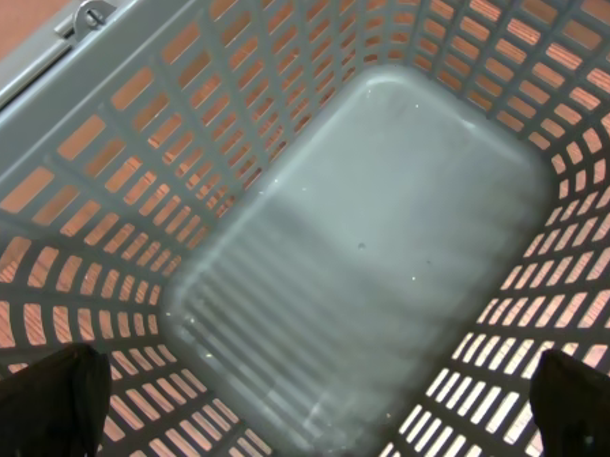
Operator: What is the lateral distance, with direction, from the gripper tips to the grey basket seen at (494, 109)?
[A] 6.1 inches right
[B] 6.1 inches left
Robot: [A] 6.1 inches right
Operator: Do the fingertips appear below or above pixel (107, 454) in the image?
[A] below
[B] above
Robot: [B] above
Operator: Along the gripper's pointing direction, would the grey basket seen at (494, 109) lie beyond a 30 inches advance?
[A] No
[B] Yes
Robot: [A] No
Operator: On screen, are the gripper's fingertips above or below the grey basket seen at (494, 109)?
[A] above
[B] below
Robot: [B] below
